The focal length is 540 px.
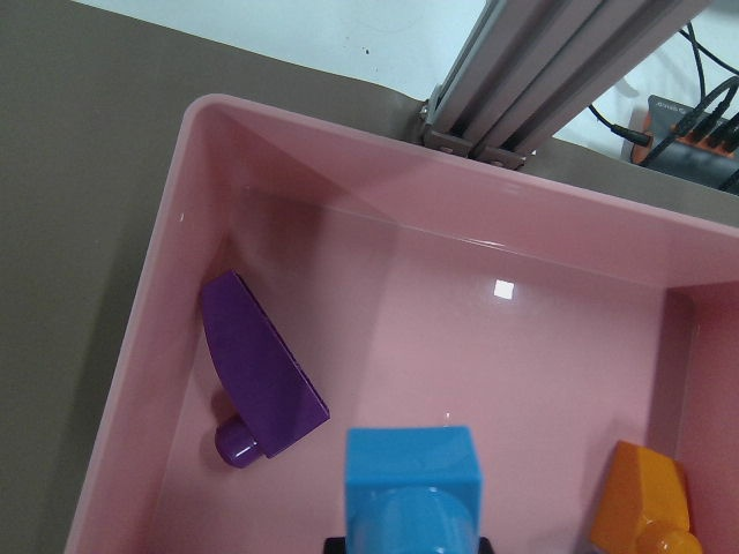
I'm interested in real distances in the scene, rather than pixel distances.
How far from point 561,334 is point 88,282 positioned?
11.26 inches

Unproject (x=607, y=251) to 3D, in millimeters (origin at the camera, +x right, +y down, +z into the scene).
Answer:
(135, -17, 304)

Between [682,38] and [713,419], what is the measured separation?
14.67 inches

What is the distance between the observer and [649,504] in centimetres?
29.6

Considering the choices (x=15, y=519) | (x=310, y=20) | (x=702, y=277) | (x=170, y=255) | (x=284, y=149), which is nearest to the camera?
(x=170, y=255)

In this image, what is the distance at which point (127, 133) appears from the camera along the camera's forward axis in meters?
0.321

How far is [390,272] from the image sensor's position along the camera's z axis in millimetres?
330

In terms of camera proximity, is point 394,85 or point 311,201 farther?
point 394,85

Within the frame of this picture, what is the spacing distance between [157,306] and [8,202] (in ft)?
0.495

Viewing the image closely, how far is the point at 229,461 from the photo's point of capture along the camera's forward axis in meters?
0.280

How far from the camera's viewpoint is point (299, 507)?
30.7 centimetres

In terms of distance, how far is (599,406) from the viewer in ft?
1.102

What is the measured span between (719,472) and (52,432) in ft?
1.240

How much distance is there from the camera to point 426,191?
0.274m

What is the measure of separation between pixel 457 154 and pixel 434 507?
24.6 cm

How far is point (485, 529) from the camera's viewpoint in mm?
318

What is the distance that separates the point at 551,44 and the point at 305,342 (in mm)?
201

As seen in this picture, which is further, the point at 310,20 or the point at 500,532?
the point at 310,20

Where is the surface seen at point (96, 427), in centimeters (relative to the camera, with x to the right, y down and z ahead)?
(-15.3, 8.2, 29.9)

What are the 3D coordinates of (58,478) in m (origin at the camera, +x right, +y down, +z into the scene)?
(-0.171, 0.109, 0.294)

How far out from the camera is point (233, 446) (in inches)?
10.98

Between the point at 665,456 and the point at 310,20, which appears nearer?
the point at 665,456

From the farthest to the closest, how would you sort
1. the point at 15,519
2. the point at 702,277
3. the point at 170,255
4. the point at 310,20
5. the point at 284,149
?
the point at 310,20, the point at 702,277, the point at 15,519, the point at 284,149, the point at 170,255
